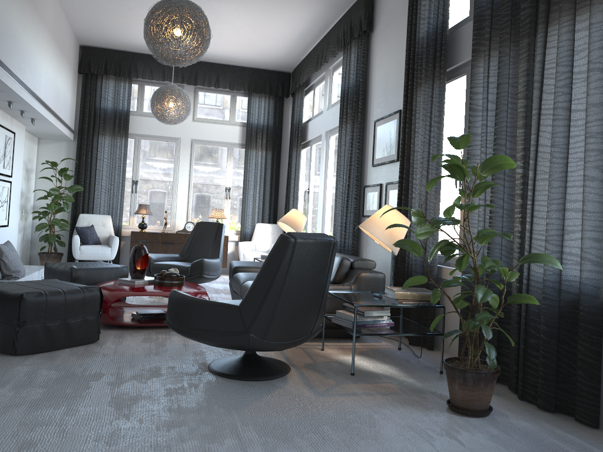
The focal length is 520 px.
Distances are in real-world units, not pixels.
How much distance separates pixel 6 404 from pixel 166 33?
8.54 feet

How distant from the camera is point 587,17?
8.47 feet

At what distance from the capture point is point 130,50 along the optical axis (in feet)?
25.7

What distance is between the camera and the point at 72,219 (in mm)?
7621

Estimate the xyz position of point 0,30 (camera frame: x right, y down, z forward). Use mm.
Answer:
(-2380, -1385, 4131)

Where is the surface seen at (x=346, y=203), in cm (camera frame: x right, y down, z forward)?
(48, -1, 554)

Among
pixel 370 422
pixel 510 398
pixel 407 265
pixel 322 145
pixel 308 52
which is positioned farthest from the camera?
pixel 308 52

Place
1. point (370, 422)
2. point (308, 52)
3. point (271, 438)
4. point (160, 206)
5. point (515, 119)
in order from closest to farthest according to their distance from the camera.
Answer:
point (271, 438) < point (370, 422) < point (515, 119) < point (308, 52) < point (160, 206)

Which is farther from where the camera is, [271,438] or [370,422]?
[370,422]

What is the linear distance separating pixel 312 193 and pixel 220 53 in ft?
8.22

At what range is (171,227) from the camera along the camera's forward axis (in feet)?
26.5

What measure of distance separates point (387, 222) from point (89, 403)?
200 centimetres

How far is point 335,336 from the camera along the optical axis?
3957mm

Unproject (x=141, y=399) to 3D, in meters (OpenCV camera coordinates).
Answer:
(-0.75, 0.91, 2.43)

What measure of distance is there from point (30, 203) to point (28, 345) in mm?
4991

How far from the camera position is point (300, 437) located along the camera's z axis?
2.11m

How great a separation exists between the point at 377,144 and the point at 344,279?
169cm

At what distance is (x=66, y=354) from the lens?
314cm

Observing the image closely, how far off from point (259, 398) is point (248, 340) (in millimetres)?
281

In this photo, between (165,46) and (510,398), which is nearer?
(510,398)

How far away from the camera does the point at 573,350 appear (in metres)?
2.53

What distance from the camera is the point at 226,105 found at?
837 cm

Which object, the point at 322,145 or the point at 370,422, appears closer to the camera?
the point at 370,422
